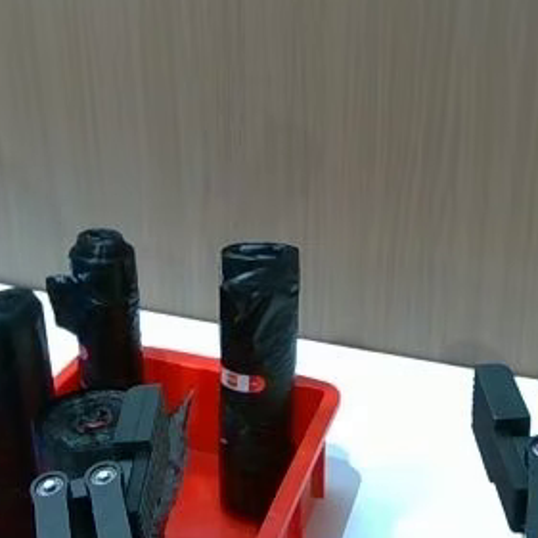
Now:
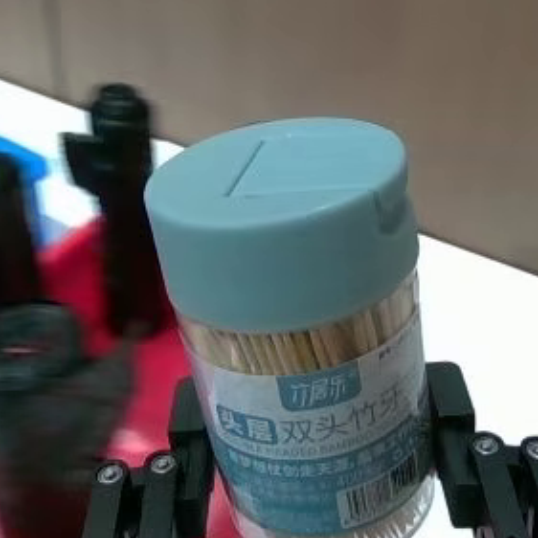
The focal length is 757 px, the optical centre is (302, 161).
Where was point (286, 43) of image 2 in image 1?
[219, 194]
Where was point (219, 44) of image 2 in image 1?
[156, 204]
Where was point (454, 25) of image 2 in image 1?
[366, 158]
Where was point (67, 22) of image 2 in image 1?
[2, 203]
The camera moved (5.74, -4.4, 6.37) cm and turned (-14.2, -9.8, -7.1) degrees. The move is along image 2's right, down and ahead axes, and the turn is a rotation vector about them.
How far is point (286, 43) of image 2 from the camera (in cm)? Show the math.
In image 1: (219, 194)
Lens distortion: small
Corrected for the turn = (219, 194) rotated by (14.2, 9.8, 7.1) degrees = (357, 2)
Disparity in x = 357 − 286 = 71 px
Pixels from centre = 357 − 302 = 55 px
Depth = (focal length × move right − pixels from centre × move ahead) ÷ disparity = (757 × 5.74 − 55 × 6.37) ÷ 71 = (4345.18 − 350.35) ÷ 71 = 3994.83 ÷ 71 = 56.3 cm
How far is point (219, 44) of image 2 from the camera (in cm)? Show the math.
In image 1: (156, 204)
Lens distortion: small
Corrected for the turn = (156, 204) rotated by (14.2, 9.8, 7.1) degrees = (294, 5)
Disparity in x = 294 − 219 = 75 px
Pixels from centre = 294 − 302 = -8 px
Depth = (focal length × move right − pixels from centre × move ahead) ÷ disparity = (757 × 5.74 − (-8) × 6.37) ÷ 75 = (4345.18 − (-50.96)) ÷ 75 = 4396.14 ÷ 75 = 58.6 cm
